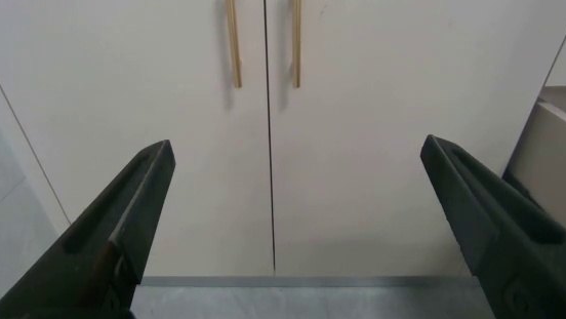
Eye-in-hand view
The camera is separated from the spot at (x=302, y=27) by 42.0 cm.
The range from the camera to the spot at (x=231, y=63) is 44.4 cm.
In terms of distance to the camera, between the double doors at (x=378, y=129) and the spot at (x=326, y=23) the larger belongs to the double doors at (x=378, y=129).
